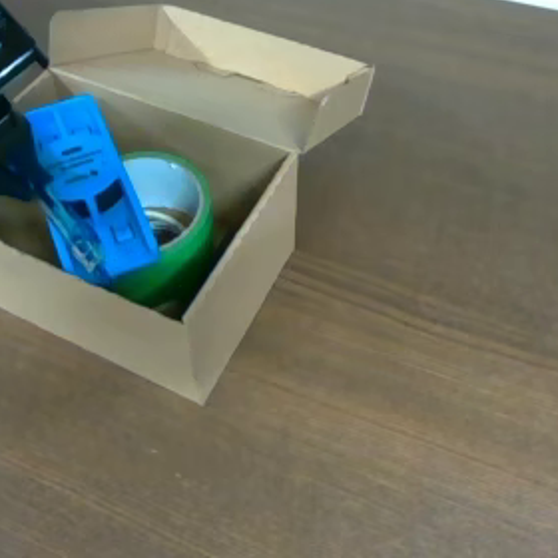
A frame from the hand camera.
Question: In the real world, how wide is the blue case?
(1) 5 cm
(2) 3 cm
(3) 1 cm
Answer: 1

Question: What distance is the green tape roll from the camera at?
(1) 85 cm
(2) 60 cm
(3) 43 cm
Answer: 3

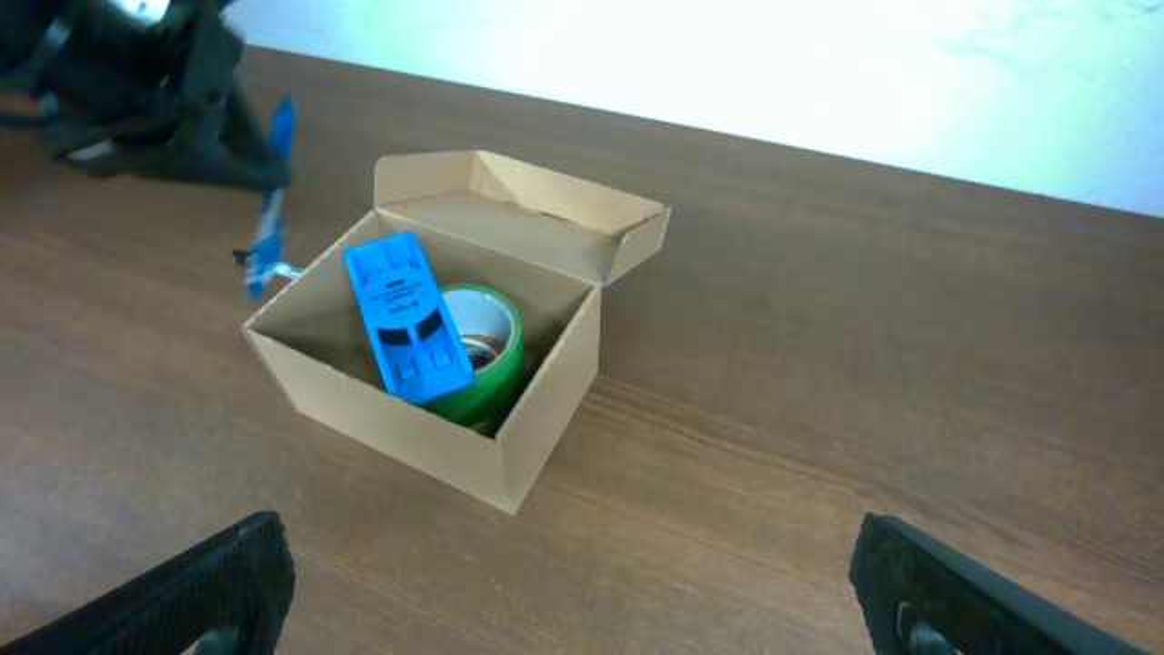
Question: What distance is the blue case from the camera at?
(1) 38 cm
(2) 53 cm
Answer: 1

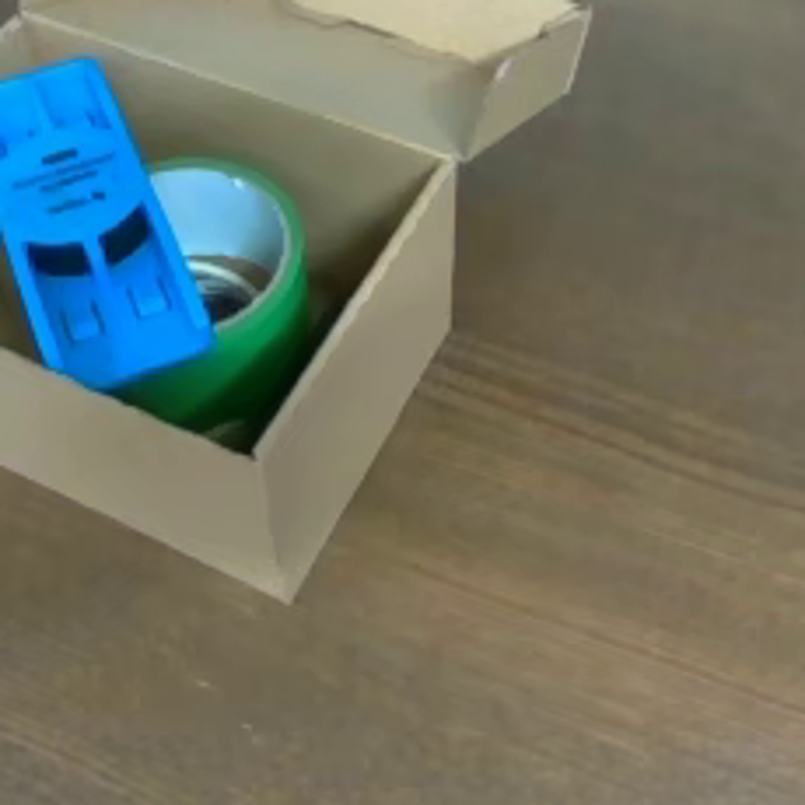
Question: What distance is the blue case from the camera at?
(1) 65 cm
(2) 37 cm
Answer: 2

